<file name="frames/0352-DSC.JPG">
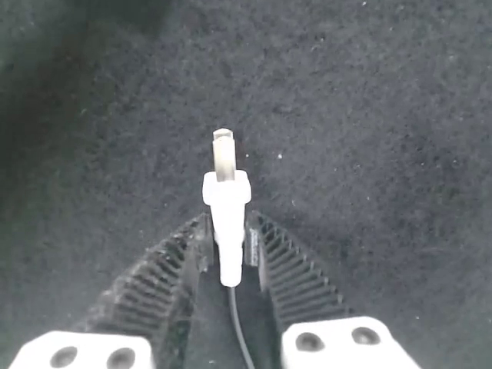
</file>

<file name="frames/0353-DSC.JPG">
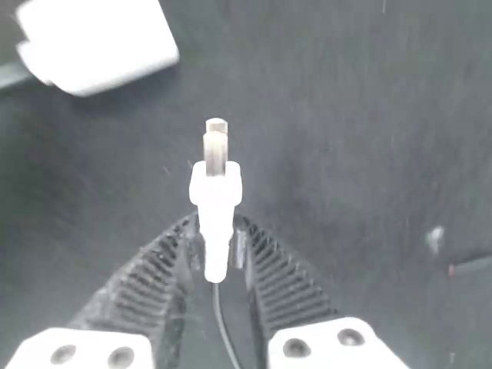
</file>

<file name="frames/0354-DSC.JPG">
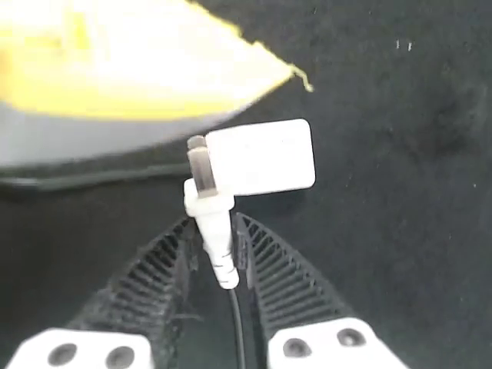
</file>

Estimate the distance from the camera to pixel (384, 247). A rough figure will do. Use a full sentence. From the look of it, pixel (384, 247) is 18 centimeters from the camera.
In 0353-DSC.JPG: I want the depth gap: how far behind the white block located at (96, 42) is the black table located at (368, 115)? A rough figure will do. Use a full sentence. From the camera, the black table located at (368, 115) is more distant than the white block located at (96, 42) by 3 centimeters.
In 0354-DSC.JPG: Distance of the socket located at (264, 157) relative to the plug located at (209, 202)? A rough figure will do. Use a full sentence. The real-world distance between the plug located at (209, 202) and the socket located at (264, 157) is approximately 5 centimeters.
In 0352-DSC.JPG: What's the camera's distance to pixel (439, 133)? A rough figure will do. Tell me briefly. The range from the camera to pixel (439, 133) is 13 centimeters.
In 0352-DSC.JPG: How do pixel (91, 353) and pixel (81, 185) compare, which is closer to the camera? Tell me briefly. Depth-wise, of pixel (91, 353) and pixel (81, 185), the nearer is pixel (91, 353).
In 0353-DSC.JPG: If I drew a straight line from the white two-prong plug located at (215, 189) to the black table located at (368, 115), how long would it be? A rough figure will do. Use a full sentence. The direct distance between the white two-prong plug located at (215, 189) and the black table located at (368, 115) works out to 9 centimeters.
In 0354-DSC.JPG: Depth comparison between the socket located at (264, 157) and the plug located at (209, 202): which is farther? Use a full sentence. Of the socket located at (264, 157) and the plug located at (209, 202), the more remote from the camera is the socket.
